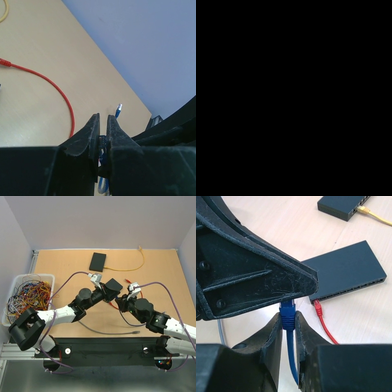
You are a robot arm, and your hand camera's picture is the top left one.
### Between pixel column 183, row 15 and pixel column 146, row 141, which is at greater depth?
Pixel column 183, row 15 is the more distant one.

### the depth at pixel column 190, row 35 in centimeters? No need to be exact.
It's 53cm away.

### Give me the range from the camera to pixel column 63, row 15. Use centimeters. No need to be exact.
63cm from the camera.

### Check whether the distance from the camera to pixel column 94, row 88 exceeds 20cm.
Yes.

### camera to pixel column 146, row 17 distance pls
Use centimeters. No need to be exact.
Close to 58cm.

